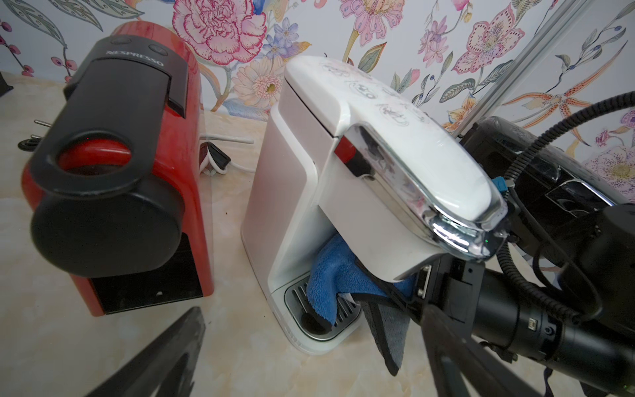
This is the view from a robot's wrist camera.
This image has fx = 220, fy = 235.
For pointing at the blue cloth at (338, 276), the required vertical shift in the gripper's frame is down.
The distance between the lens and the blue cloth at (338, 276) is 0.225 m.
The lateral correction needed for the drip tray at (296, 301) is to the left.
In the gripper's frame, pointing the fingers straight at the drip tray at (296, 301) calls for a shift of 0.021 m to the left and 0.137 m down.
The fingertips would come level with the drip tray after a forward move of 0.118 m.
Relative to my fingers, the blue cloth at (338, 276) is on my right.
